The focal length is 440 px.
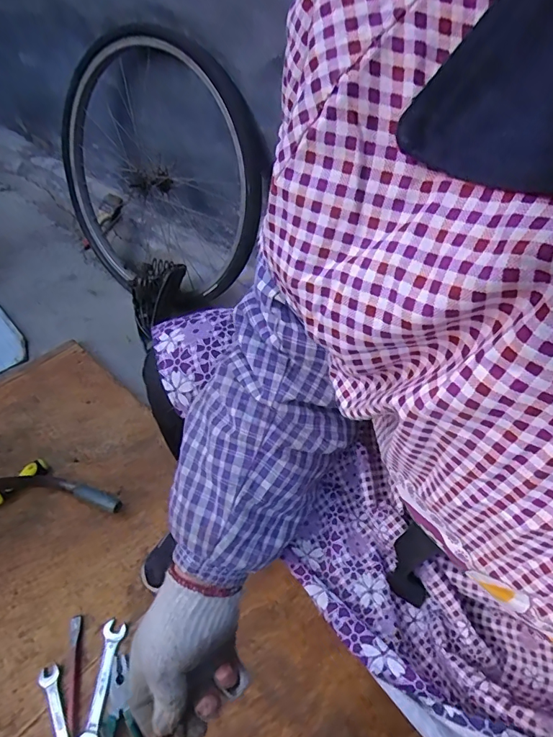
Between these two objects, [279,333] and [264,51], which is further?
[264,51]

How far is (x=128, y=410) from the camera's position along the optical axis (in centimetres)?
96.9

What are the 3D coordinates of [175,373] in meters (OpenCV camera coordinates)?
(-0.093, 0.005, 0.407)

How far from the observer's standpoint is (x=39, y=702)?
0.641 m

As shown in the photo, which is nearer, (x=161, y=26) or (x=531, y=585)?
(x=531, y=585)

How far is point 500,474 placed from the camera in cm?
16.6

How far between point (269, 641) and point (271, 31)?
3.390ft

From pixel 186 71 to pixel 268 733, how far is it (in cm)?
123.2

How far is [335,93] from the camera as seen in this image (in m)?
0.157

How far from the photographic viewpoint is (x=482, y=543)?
0.211 m

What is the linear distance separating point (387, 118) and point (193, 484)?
299 mm

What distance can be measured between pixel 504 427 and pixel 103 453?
87.6 cm

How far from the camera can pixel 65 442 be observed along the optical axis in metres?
0.918

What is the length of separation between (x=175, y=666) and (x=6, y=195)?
183.2 centimetres

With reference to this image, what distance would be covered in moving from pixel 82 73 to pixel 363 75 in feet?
4.179

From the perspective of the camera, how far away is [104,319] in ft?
3.955

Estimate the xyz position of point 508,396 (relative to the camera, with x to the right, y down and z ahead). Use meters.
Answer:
(0.073, 0.009, 0.139)

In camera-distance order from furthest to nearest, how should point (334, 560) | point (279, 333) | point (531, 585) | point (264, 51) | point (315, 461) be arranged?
point (264, 51) > point (334, 560) > point (315, 461) > point (279, 333) > point (531, 585)

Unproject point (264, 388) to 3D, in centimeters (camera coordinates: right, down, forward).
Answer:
(-0.9, 1.5, 32.9)

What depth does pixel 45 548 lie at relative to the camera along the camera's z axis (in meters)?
0.785

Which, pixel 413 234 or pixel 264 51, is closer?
pixel 413 234

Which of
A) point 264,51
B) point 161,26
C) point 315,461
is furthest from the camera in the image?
point 161,26

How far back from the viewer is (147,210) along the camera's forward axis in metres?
1.251
